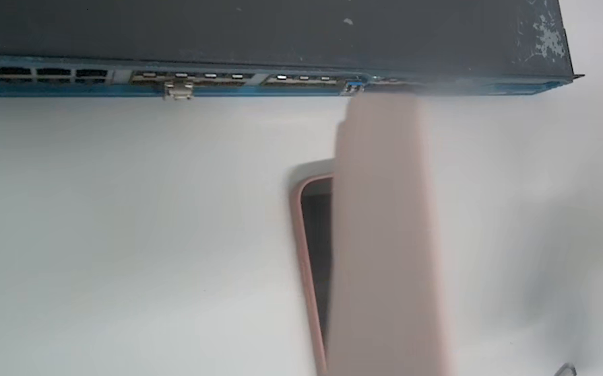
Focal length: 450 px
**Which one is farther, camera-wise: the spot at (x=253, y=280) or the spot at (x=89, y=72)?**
the spot at (x=253, y=280)

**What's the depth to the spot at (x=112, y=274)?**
roughly 23.6 cm

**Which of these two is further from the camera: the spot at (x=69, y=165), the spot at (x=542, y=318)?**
the spot at (x=542, y=318)

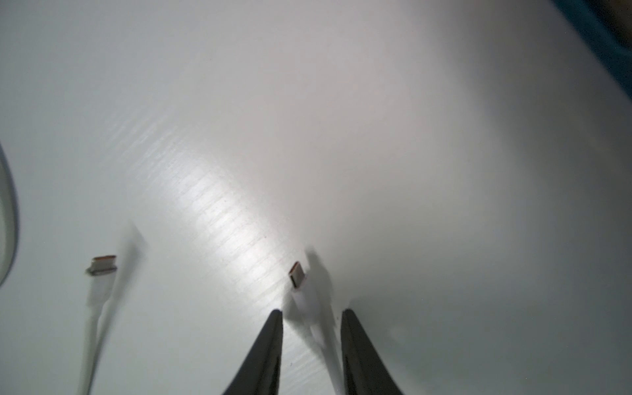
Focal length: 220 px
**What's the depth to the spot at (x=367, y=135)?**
roughly 8.5 cm

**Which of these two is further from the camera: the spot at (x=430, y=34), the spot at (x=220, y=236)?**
the spot at (x=220, y=236)

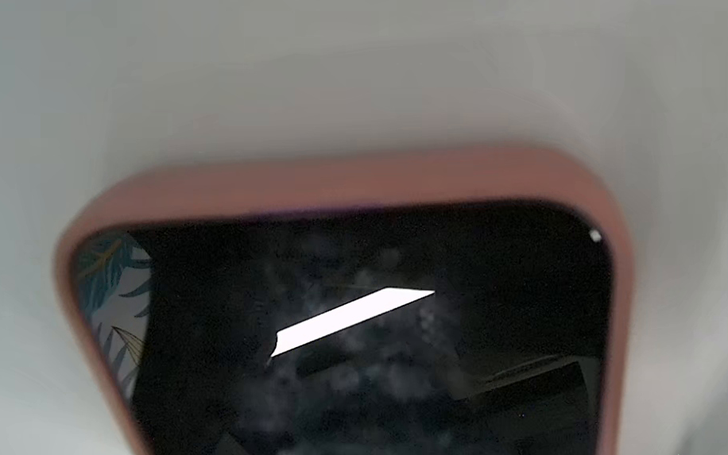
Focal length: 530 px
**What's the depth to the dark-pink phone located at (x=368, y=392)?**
roughly 8.4 cm

